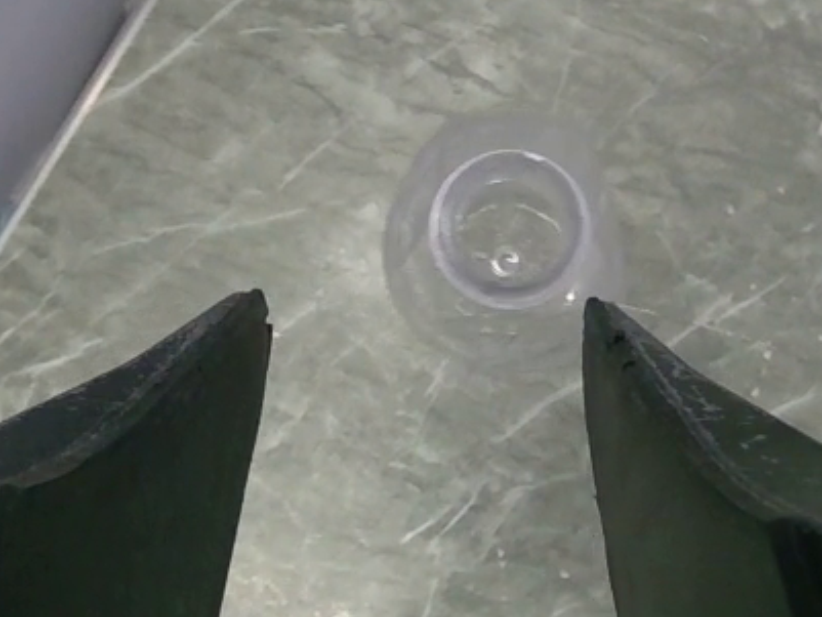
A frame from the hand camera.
How wide should I open the fingers to get around the bottle located at (503, 236)?
3.8 inches
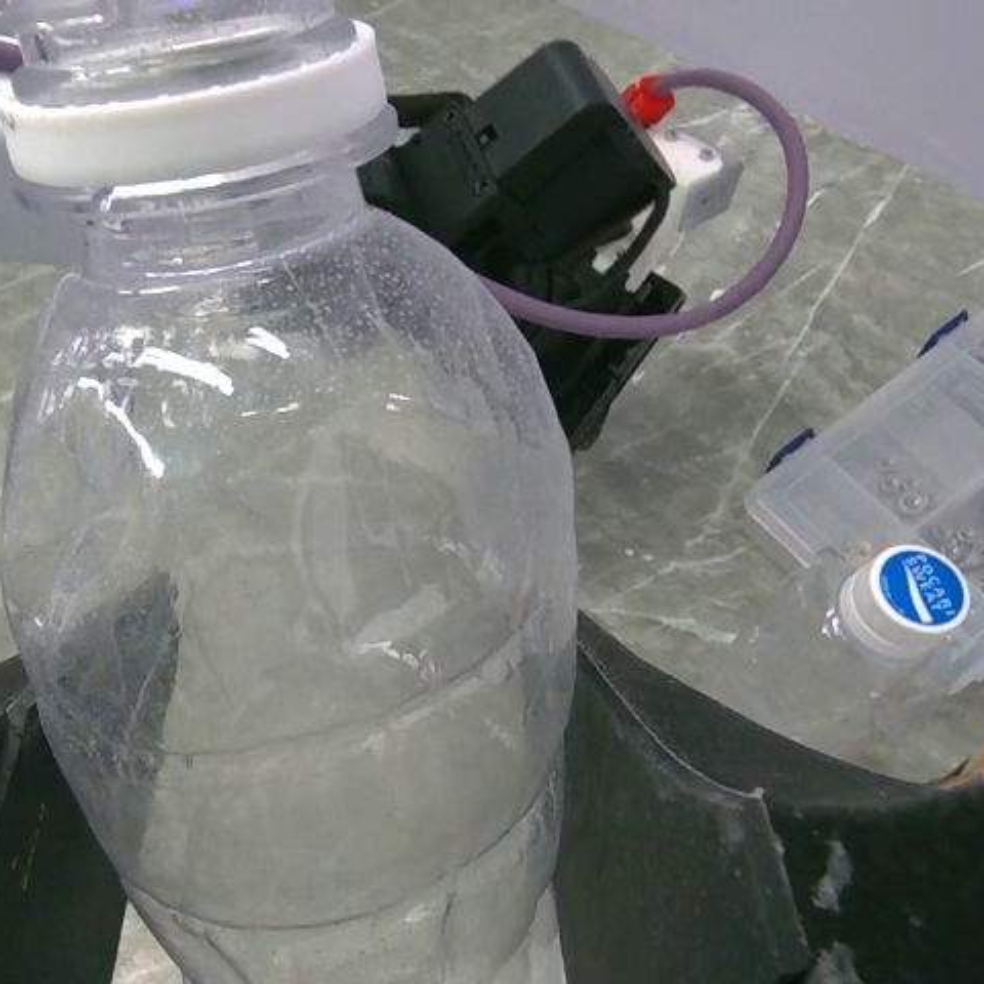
How wide should I open the fingers to get around the cap located at (905, 593)?
1.4 inches
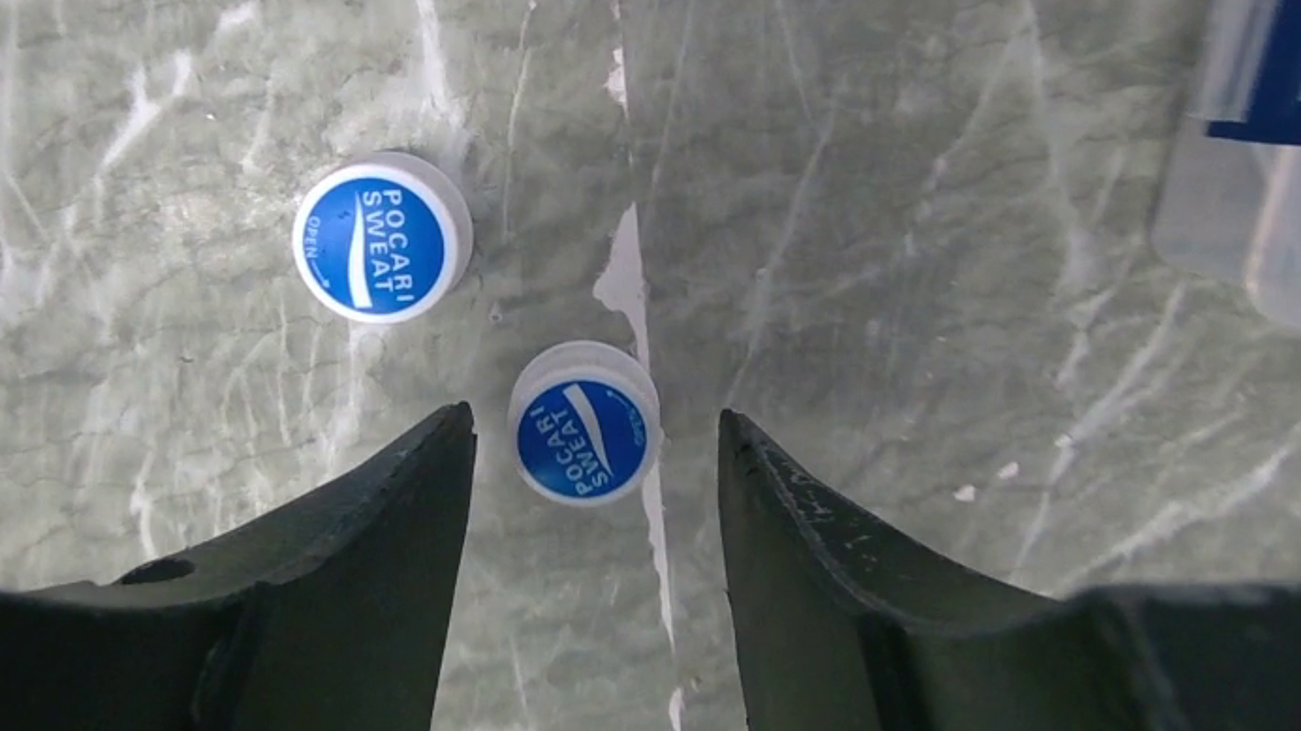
How wide should I open the fingers to get around the blue cap located at (583, 425)?
1.0 inches
